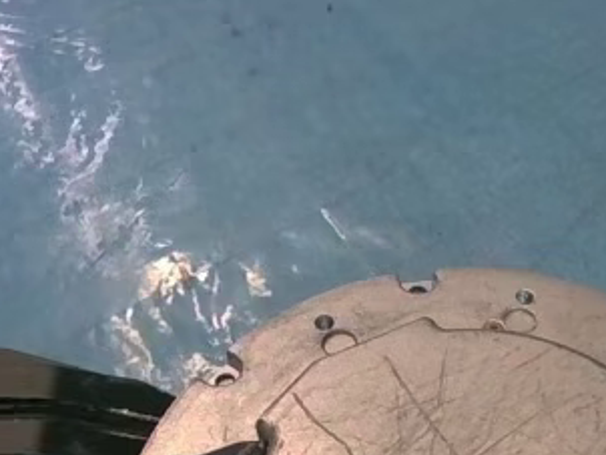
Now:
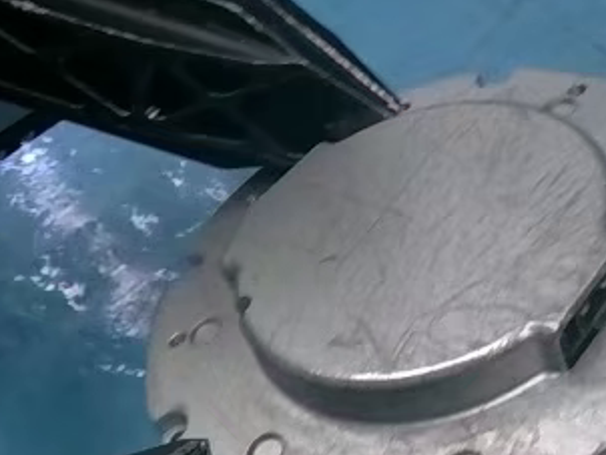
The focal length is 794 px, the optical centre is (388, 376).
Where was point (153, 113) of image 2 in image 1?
moved
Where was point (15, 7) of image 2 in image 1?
moved
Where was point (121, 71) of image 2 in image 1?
moved
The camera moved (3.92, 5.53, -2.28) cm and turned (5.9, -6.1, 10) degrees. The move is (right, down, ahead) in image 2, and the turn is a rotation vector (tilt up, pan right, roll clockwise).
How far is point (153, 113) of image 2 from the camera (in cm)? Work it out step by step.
Same point in image 1: it moved, so can't triangulate
Depth by eye ≈ 12.8 cm
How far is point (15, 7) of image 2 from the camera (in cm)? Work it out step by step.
Same point in image 1: it moved, so can't triangulate
Depth by eye ≈ 11.9 cm
